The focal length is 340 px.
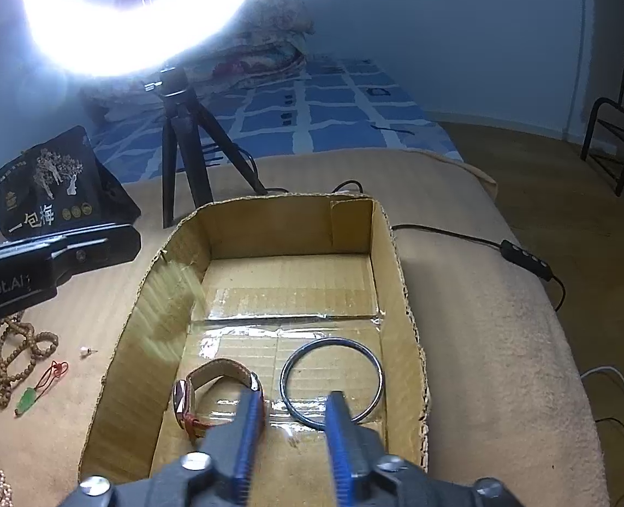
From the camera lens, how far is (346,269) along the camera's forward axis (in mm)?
297

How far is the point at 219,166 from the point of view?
19.54 inches

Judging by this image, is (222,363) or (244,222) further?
(244,222)

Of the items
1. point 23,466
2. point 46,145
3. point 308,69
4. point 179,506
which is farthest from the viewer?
point 308,69

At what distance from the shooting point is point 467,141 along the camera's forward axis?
135.8cm

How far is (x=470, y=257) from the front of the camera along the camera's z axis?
312mm

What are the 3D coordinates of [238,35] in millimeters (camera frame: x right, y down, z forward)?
(-198, -669, 840)

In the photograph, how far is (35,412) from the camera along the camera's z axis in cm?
20.5

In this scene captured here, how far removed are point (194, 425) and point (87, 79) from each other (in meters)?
1.192

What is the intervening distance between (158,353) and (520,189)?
4.143 feet

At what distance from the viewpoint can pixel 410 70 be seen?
1.380 metres

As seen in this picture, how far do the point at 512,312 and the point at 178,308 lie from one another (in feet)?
0.946

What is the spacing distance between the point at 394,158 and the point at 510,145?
4.139ft

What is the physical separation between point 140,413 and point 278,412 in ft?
0.308

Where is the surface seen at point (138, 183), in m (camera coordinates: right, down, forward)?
(-0.290, -0.130, 0.512)

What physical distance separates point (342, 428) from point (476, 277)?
0.823 feet

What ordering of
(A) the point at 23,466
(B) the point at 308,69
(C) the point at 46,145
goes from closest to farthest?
1. (A) the point at 23,466
2. (C) the point at 46,145
3. (B) the point at 308,69

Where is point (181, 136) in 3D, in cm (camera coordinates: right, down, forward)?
(-12.1, -11.7, 29.3)

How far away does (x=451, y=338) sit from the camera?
243 millimetres

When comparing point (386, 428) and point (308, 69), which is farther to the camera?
point (308, 69)

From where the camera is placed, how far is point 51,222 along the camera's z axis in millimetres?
366

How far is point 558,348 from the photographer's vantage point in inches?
9.01

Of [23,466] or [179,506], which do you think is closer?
[179,506]
